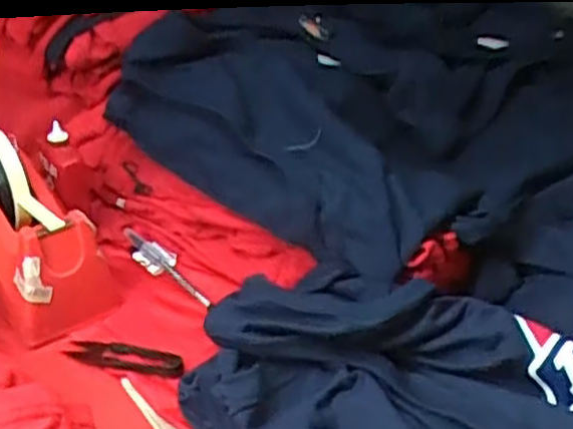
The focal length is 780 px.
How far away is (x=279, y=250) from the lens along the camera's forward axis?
0.592 m

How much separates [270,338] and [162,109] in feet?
0.815

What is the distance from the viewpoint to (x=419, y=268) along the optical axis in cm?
55.2

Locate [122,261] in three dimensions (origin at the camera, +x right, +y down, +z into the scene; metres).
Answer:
(-0.139, 0.040, 0.663)

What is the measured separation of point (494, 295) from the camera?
606mm

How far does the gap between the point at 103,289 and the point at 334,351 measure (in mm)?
187

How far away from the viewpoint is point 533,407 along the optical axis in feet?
1.635

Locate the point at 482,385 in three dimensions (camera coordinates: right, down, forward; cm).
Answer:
(12.6, 11.0, 50.9)

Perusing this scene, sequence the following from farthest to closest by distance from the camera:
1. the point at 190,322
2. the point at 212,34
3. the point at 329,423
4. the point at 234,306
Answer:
1. the point at 212,34
2. the point at 190,322
3. the point at 234,306
4. the point at 329,423

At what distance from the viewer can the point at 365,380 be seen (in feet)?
1.678

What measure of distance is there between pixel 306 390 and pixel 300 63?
0.269 meters

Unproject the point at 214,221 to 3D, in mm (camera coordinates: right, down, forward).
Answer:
(-59, 5, 642)

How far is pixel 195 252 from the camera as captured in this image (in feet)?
2.167

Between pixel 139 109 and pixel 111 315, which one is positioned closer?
pixel 111 315

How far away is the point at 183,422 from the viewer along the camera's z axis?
509 millimetres

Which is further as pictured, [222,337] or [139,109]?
[139,109]

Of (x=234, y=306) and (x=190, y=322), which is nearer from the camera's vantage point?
(x=234, y=306)

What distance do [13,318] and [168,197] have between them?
0.535ft

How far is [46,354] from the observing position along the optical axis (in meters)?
0.585

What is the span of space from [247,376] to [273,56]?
0.856 feet

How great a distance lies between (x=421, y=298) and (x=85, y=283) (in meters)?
0.244

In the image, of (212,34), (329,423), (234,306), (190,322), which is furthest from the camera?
(212,34)

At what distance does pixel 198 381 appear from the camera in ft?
1.686
